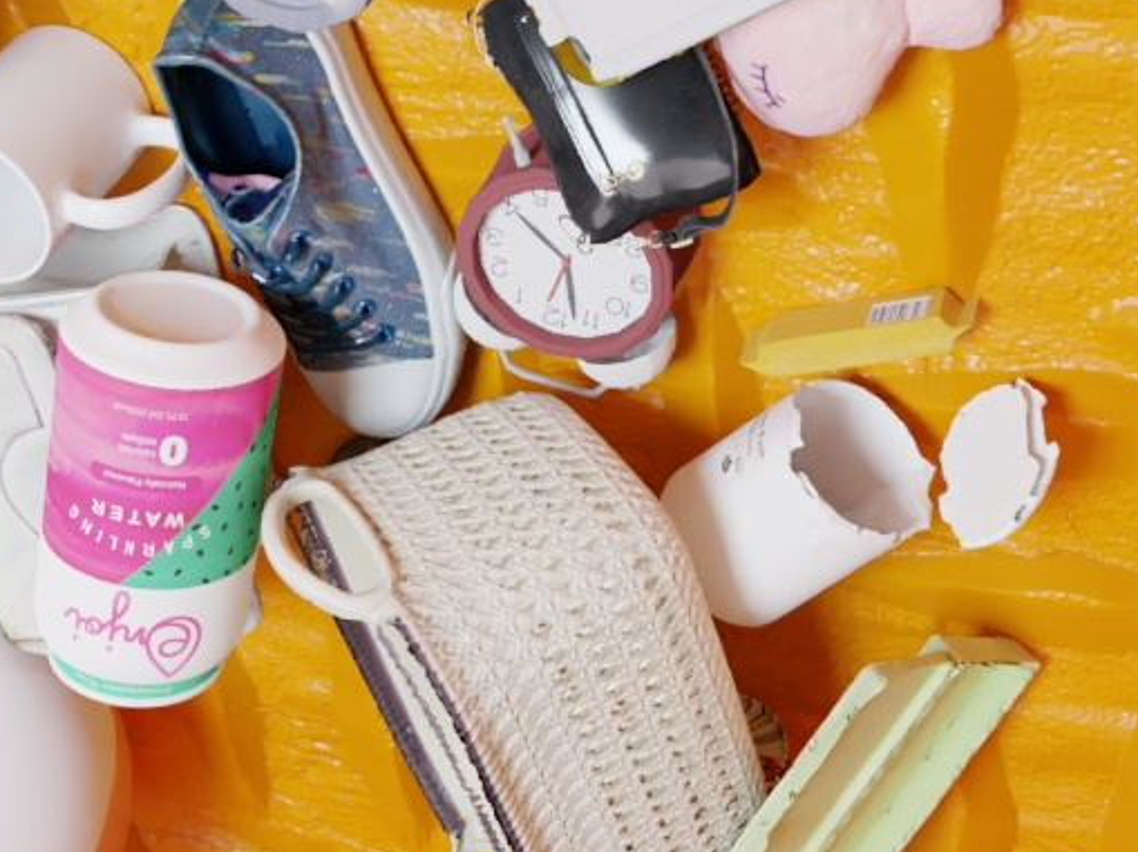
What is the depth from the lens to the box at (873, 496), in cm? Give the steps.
Edges: (676, 529), (1044, 398)
Physical span across the view ≈ 15.9 cm
Span in the image = √((1044 - 676)² + (529 - 398)²) = 391 px
Focal length ≈ 2050 px
Distance = focal length · physical span / span in the image = 2050 · 15.9 / 391 = 83.4 cm
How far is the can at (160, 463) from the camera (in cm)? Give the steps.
Edges: (179, 270), (132, 708)
Physical span across the view ≈ 18.0 cm
Span in the image = √((179 - 132)² + (708 - 270)²) = 441 px
Distance = focal length · physical span / span in the image = 2050 · 18.0 / 441 = 83.7 cm
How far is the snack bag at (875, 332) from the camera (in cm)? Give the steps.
Edges: (742, 350), (978, 313)
Physical span across the view ≈ 9.6 cm
Span in the image = √((978 - 742)² + (350 - 313)²) = 239 px
Distance = focal length · physical span / span in the image = 2050 · 9.6 / 239 = 82.3 cm
